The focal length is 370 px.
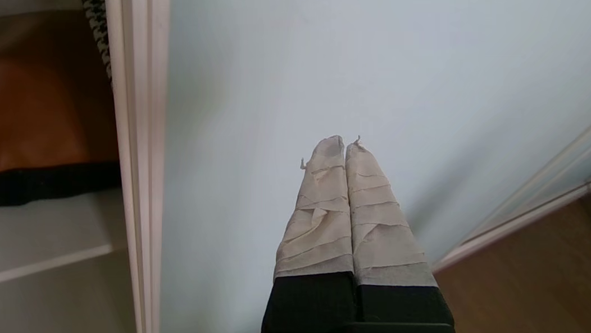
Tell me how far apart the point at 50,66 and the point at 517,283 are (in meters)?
1.525

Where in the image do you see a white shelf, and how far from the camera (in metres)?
(31, 252), 0.418 metres

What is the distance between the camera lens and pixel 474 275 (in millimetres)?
1309

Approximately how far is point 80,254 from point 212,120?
291 mm

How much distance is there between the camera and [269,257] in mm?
501

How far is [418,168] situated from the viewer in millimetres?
504

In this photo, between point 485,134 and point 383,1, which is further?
point 485,134

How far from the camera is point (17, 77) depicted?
15.99 inches

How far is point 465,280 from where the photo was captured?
128.4cm

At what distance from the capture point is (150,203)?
0.998 ft

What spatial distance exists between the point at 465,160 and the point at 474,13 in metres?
0.314

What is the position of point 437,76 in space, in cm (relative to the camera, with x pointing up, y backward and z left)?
(9.0, -35.8, -14.3)

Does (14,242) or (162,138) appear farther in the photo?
(14,242)

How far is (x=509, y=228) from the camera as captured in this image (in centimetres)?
147.1

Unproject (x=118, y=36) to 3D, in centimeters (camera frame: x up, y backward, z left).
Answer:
(7.0, -20.0, 9.5)

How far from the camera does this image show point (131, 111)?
0.773ft

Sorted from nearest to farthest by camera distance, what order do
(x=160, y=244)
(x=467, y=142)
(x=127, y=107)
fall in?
(x=127, y=107) → (x=160, y=244) → (x=467, y=142)

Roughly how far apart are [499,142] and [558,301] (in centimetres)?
109.5
